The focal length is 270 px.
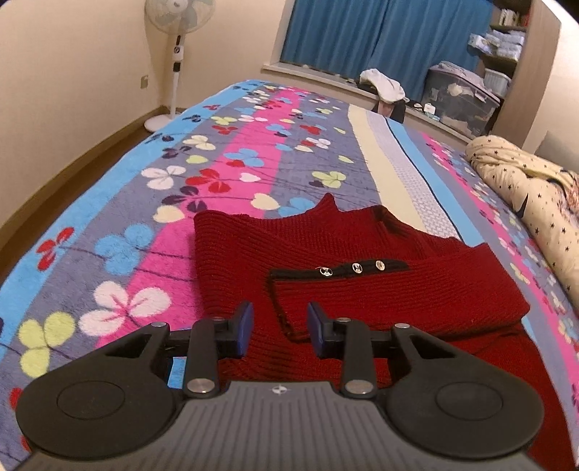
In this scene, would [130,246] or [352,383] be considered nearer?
[352,383]

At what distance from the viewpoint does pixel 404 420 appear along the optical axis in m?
0.045

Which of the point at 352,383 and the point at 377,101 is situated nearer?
the point at 352,383

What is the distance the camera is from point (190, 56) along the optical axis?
1521 mm

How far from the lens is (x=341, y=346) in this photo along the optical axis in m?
0.096

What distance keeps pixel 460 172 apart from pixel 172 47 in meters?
1.931

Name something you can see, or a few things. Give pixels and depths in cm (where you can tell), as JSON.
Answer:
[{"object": "standing fan", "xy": [177, 54], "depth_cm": 137.4}, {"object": "dark red knit sweater", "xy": [326, 268], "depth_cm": 26.5}, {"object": "cream star-print quilt", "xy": [525, 196]}, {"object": "flowered bedspread", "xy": [152, 203], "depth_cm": 32.6}]

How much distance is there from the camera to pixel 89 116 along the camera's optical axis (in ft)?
3.458

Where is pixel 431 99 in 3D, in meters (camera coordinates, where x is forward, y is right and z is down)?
(1.898, 1.345, -1.269)

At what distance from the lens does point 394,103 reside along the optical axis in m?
1.644

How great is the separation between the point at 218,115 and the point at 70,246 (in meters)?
0.534

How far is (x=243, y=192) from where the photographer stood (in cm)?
39.9

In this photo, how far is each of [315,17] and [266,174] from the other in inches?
92.11

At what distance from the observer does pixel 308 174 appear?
50.2 cm

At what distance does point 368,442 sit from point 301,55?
2.688 meters

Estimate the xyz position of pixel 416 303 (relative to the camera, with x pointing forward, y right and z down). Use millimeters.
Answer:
(255, 142, 65)

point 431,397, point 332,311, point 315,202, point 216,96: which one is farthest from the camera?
point 216,96

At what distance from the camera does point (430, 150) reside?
41.53 inches
